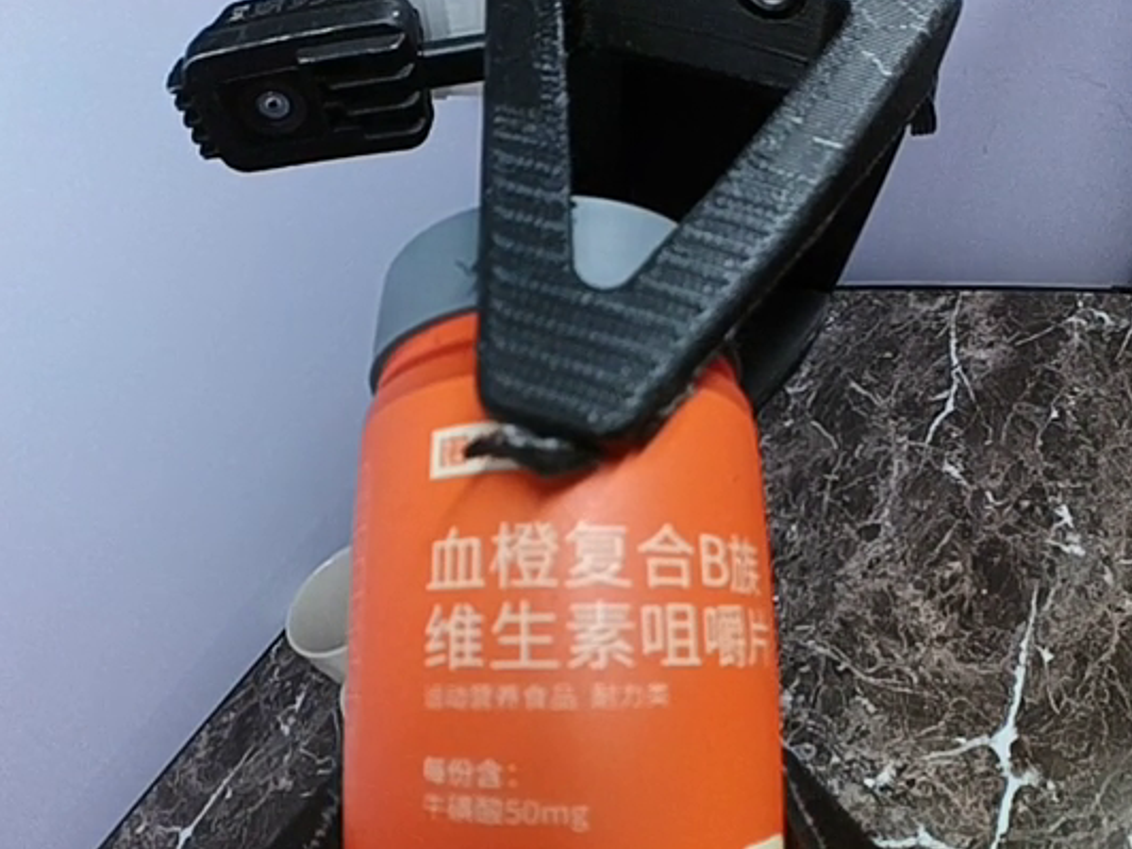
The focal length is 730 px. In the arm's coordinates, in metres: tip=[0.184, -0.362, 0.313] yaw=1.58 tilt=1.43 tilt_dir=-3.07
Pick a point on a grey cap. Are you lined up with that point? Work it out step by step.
Grey cap: at (430, 275)
Spot straight below the gripper: (566, 792)
Gap right in the picture ≈ 0.011 m, after correcting for the viewing angle (in raw pixels, the point is left of the landing spot)
Gap up in the picture ≈ 0.030 m
Picture right, in the arm's axes = (cos(yaw), sin(yaw)) = (cos(1.58), sin(1.58)) = (-0.009, 1.000)
Picture up, in the arm's axes = (-sin(yaw), cos(yaw)) = (-1.000, -0.009)
Move = gap right · picture right + gap up · picture up = 0.011 · (-0.009, 1.000) + 0.030 · (-1.000, -0.009) = (-0.030, 0.011) m
Target = tip + move = (0.184, -0.362) + (-0.030, 0.011) = (0.154, -0.351) m
Distance to move = √((-0.030)² + 0.011²) = 0.032 m
Lined up (within 0.02 m)? 0.032 ≥ 0.02, so no
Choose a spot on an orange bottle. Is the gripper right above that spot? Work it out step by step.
Orange bottle: at (562, 722)
Spot straight below the gripper: (566, 792)
Gap right in the picture ≈ 0.014 m
Gap up in the picture ≈ -0.012 m, after correcting for the viewing angle (in raw pixels, the point is above the landing spot)
Picture right, in the arm's axes = (cos(yaw), sin(yaw)) = (cos(1.58), sin(1.58)) = (-0.009, 1.000)
Picture up, in the arm's axes = (-sin(yaw), cos(yaw)) = (-1.000, -0.009)
Move = gap right · picture right + gap up · picture up = 0.014 · (-0.009, 1.000) + (-0.012) · (-1.000, -0.009) = (0.012, 0.014) m
Target = tip + move = (0.184, -0.362) + (0.012, 0.014) = (0.196, -0.348) m
Distance to move = √(0.012² + 0.014²) = 0.018 m
Lined up (within 0.02 m)? 0.018 < 0.02, so yes
